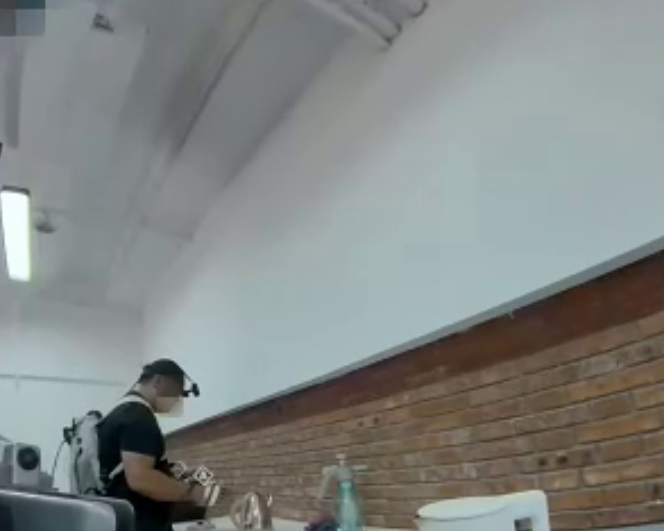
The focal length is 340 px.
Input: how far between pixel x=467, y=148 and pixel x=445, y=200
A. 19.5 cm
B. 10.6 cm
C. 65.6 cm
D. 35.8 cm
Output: A.
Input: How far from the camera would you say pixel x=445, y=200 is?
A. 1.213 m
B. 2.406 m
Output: A.
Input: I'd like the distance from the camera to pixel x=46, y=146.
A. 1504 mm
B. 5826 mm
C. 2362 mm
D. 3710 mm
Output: A.
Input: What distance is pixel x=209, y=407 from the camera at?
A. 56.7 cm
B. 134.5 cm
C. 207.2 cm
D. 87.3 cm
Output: C.
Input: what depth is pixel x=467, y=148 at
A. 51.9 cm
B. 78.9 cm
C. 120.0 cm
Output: C.
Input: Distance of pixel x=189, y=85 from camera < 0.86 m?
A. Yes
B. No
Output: B.
